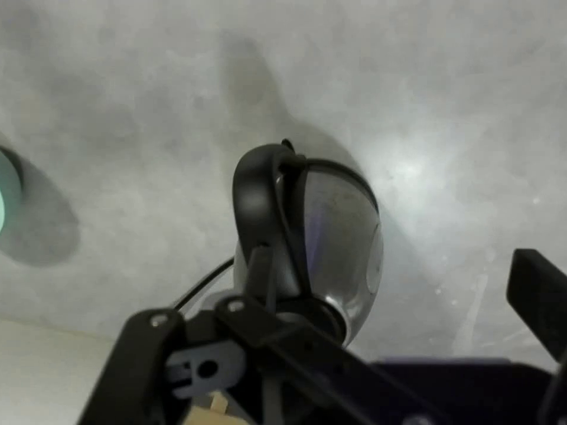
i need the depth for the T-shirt I can't find the T-shirt in this picture.
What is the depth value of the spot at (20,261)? 65.9 cm
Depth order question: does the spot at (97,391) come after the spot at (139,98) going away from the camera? no
